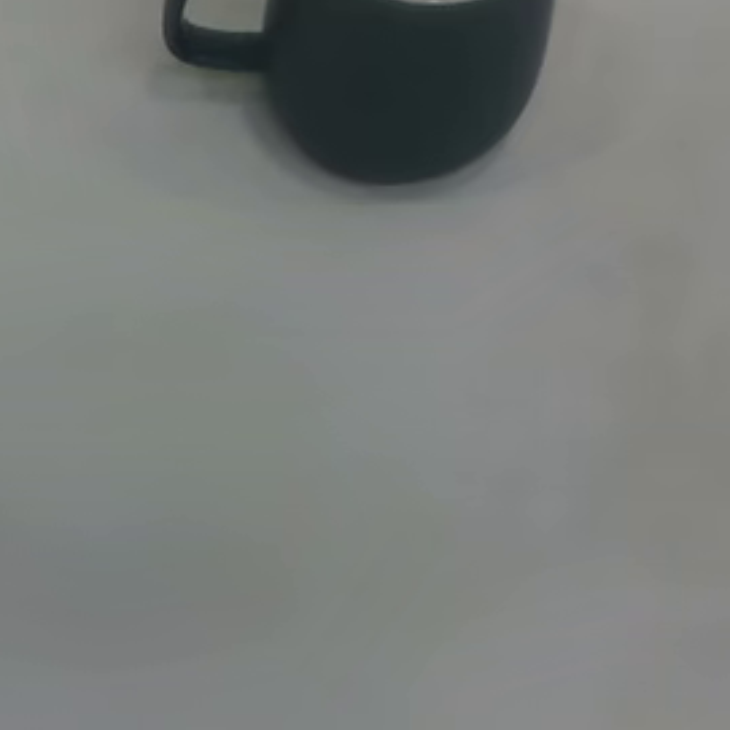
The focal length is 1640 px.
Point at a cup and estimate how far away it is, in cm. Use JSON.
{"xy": [400, 47], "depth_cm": 52.7}
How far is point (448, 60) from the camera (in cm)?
53.1
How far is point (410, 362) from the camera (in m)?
0.553
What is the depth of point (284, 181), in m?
0.587
